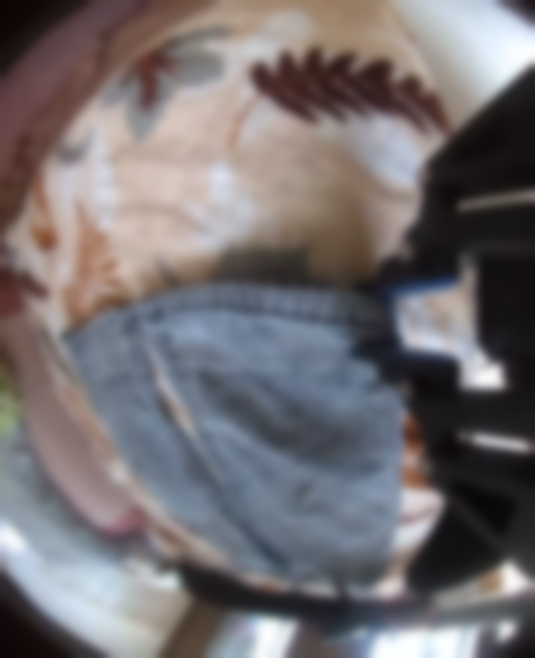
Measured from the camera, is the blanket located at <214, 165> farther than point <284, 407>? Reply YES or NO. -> NO
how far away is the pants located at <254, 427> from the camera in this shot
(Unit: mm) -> 176
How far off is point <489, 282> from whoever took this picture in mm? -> 109
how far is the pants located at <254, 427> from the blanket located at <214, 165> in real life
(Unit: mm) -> 183
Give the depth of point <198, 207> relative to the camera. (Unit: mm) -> 144
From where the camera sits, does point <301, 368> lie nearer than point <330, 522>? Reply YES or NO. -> YES
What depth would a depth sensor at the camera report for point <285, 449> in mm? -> 176
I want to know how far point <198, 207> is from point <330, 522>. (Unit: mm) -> 321
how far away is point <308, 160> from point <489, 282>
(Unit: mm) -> 122
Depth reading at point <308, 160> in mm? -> 118
